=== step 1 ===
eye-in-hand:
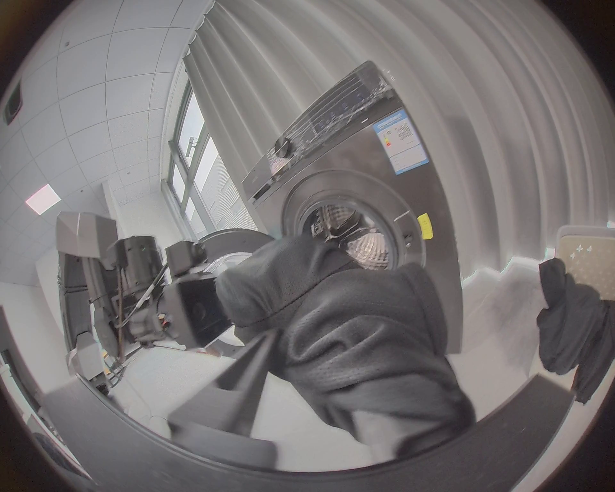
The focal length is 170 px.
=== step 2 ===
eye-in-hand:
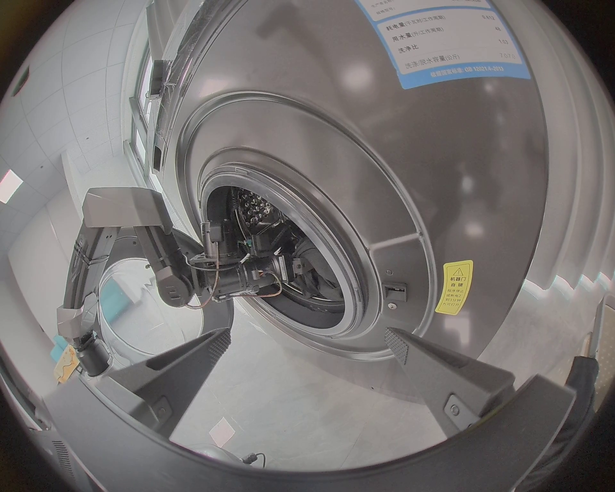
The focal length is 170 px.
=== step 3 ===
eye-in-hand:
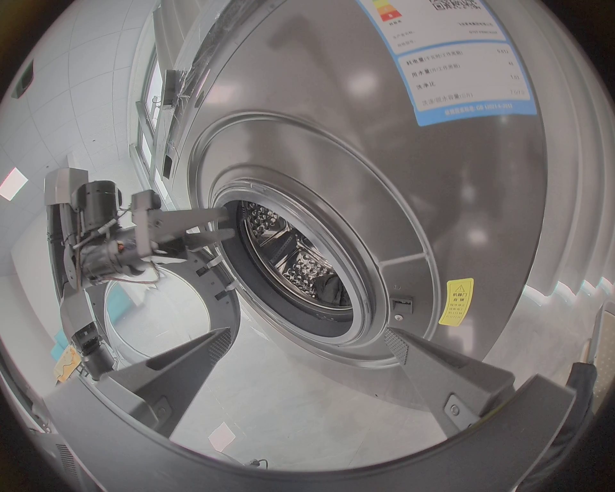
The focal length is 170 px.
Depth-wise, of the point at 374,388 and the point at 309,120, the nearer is the point at 309,120.
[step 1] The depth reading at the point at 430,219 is 11 inches.
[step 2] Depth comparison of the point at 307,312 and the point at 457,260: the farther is the point at 307,312.
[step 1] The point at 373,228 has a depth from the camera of 27 inches.
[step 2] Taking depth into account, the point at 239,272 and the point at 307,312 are 7 inches apart.
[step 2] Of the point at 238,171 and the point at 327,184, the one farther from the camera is the point at 238,171.
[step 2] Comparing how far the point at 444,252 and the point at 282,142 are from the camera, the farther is the point at 282,142.
